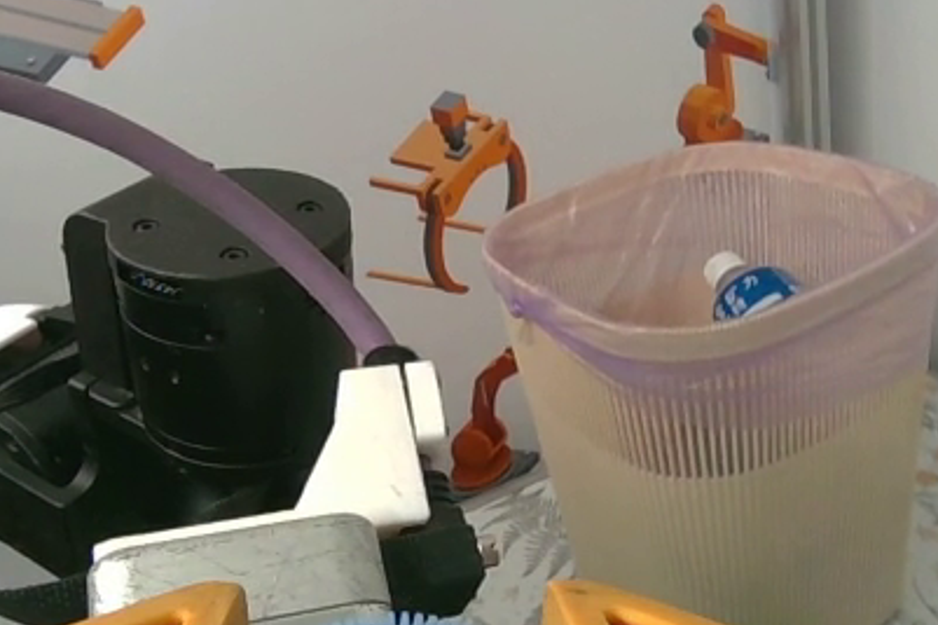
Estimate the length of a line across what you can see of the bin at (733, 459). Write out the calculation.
True size ≈ 23.8 cm
Opposite edges: (519, 368), (919, 415)
Apparent size = √((919 - 519)² + (415 - 368)²) = 403 px
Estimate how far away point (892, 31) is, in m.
0.85
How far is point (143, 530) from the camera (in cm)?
25.1
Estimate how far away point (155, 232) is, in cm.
20.9
